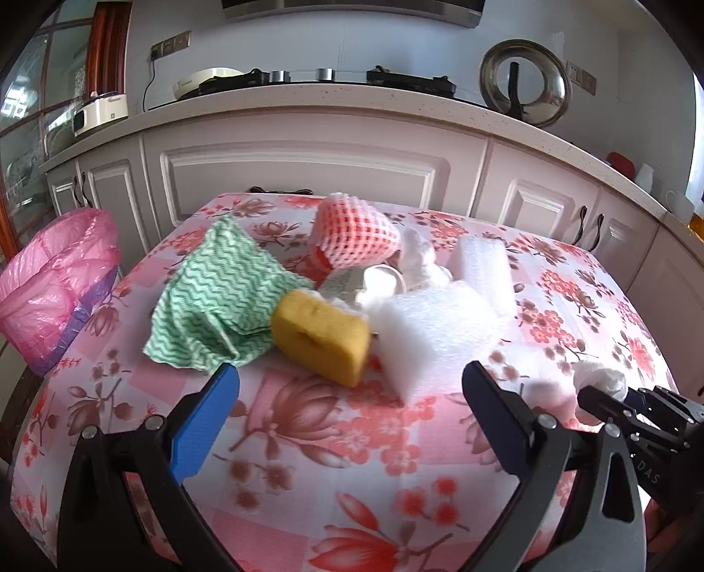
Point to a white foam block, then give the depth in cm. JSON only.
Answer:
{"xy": [435, 328], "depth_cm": 14.7}

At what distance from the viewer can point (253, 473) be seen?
0.13 meters

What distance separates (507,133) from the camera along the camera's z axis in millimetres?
336

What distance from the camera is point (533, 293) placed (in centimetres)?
28.7

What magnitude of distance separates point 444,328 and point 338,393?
3.39 inches

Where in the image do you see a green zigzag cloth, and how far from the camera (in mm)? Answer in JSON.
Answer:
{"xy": [220, 291], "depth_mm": 183}

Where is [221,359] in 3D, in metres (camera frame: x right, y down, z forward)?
(-0.087, 0.047, 0.163)

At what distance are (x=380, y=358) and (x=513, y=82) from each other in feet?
2.47

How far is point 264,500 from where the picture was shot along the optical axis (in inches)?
4.57

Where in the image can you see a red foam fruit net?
[352, 233]

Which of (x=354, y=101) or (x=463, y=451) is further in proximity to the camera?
(x=354, y=101)

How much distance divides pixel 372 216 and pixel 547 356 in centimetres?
21.9

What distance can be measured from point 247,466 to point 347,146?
0.46 meters

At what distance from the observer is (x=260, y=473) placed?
0.425 feet

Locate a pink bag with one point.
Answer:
(53, 277)

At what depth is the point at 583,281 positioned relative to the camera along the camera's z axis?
33.0cm

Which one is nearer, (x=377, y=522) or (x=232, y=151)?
(x=377, y=522)

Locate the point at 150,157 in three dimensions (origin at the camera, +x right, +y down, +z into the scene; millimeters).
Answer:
(-472, -311, 451)

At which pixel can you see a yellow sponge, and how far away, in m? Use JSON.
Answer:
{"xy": [321, 337], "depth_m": 0.154}

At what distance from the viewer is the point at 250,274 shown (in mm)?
197

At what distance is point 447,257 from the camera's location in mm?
332

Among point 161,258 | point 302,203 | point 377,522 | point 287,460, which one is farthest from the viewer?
point 302,203
